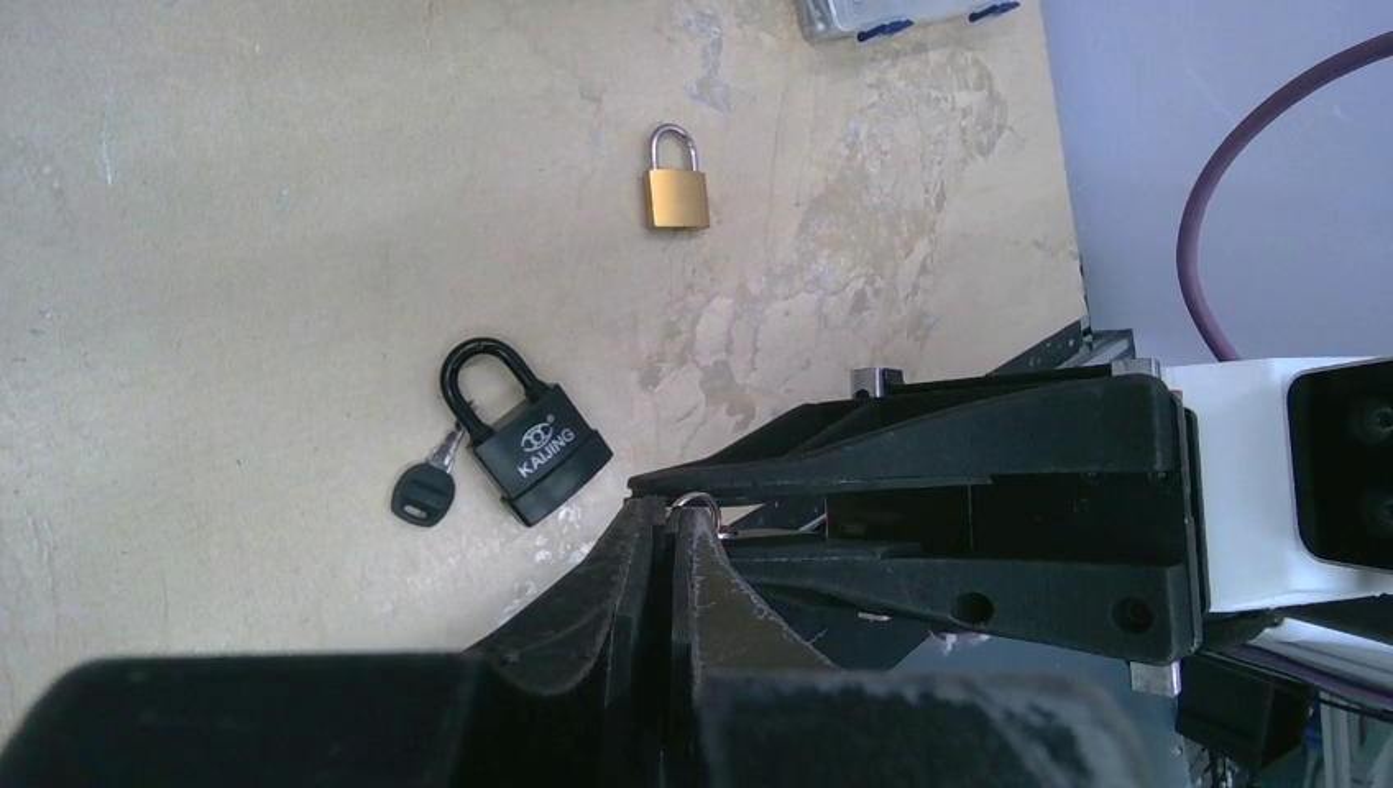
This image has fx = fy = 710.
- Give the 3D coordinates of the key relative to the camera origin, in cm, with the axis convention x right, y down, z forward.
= (-13.2, 4.3, 32.7)
